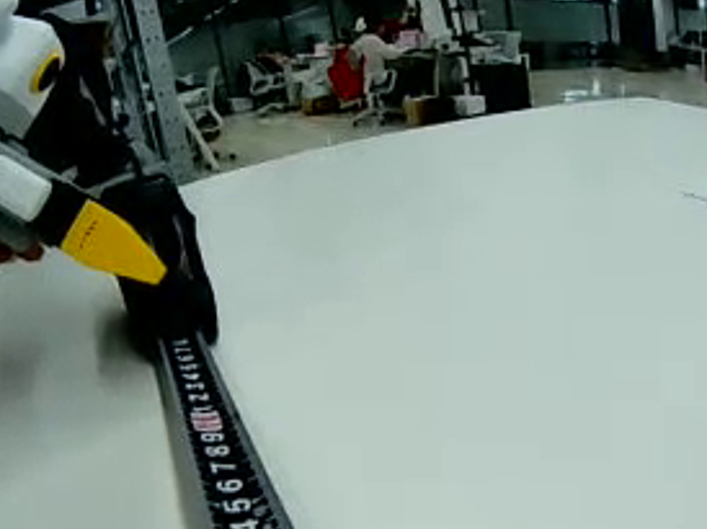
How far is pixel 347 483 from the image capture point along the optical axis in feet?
0.57

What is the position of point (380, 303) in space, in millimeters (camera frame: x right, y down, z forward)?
(15, 21, 296)

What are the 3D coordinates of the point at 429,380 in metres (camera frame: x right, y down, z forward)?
(0.033, 0.048, 0.225)

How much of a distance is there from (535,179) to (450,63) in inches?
173.26

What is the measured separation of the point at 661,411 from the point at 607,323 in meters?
0.07

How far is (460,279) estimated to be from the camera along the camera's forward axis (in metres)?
0.31

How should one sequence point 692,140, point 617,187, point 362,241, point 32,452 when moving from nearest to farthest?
point 32,452 → point 362,241 → point 617,187 → point 692,140

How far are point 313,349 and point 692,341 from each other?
18.6 centimetres

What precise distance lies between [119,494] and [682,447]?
21.1 cm

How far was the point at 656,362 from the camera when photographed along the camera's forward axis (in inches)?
8.39

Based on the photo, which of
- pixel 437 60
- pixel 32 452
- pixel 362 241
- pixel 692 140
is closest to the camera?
pixel 32 452

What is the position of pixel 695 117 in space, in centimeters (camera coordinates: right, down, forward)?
(57.9, -26.4, 77.1)

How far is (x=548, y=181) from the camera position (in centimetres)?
47.3

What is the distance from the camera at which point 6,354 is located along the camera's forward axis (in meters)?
0.30

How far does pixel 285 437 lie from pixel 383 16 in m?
6.55

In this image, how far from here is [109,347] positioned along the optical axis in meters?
0.29

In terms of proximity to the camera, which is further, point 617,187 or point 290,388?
point 617,187

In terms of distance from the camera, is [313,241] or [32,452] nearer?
[32,452]

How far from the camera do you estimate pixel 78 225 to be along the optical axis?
0.23 metres

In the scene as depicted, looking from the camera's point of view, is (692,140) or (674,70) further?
(674,70)

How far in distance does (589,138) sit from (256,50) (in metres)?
6.05

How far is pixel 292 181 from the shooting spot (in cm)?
58.1

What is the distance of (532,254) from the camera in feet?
1.09
